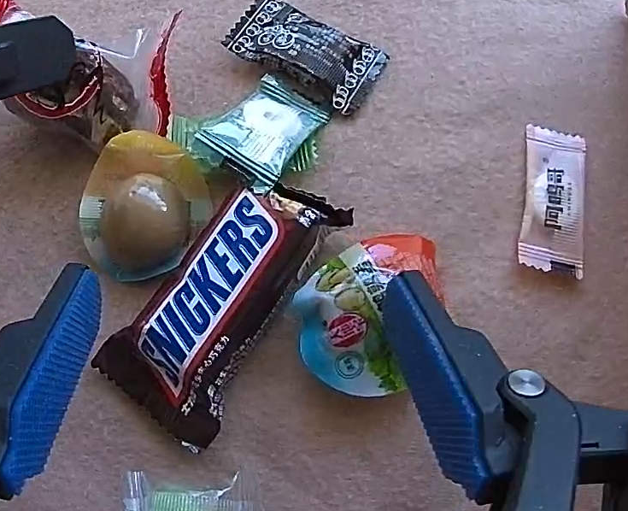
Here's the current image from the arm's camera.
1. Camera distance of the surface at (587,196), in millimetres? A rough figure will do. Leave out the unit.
153
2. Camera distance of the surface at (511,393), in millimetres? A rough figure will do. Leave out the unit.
83
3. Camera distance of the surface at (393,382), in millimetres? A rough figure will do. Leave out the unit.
134
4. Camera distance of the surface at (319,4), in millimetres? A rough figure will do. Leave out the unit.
179
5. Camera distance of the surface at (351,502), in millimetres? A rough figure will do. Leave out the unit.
133
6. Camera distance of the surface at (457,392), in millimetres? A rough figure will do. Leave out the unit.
85
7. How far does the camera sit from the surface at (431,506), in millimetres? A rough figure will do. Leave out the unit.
132
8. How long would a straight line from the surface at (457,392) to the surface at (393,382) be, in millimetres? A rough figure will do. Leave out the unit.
50
